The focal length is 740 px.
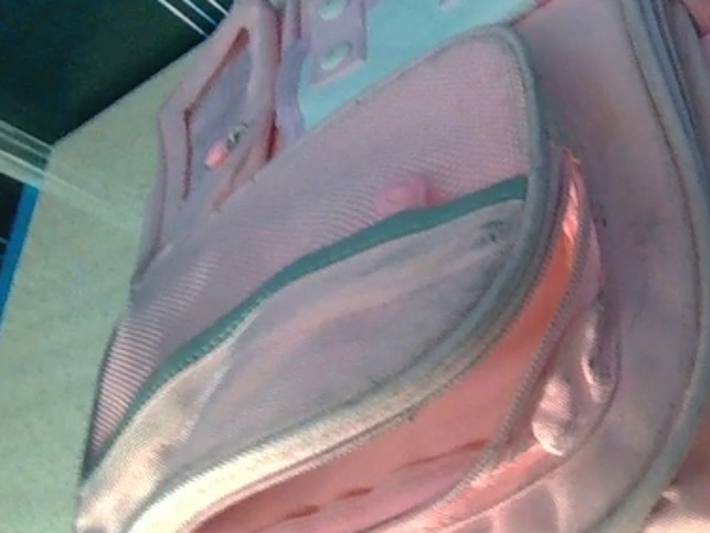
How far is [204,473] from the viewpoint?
17.2 centimetres

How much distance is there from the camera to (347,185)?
0.231 m

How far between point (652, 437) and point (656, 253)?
0.046 metres

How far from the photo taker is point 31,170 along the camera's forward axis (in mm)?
882

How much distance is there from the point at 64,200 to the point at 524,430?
70.5 centimetres

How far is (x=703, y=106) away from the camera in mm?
202

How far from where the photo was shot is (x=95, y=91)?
80.2 cm

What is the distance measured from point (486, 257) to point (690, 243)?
5.5 centimetres

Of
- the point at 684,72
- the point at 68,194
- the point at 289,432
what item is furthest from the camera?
the point at 68,194

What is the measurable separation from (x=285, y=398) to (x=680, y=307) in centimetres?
9.6

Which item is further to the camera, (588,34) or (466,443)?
(588,34)

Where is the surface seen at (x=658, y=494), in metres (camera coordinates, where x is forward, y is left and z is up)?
(0.160, -0.070, -0.052)

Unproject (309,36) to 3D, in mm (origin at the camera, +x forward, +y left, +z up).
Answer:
(318, 18, 94)

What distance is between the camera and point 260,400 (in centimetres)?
17.5

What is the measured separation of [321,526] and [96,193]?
0.601 m

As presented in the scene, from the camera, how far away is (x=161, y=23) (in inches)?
27.73

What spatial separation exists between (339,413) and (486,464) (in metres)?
0.037

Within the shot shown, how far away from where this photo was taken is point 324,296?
0.599ft

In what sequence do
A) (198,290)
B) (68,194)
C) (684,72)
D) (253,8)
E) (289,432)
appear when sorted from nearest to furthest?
(289,432)
(684,72)
(198,290)
(253,8)
(68,194)

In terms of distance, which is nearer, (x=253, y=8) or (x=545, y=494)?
(x=545, y=494)

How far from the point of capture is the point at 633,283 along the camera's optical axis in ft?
0.580

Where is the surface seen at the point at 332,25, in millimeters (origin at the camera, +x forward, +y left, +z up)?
(311, 8, 97)

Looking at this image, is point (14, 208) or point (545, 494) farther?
point (14, 208)
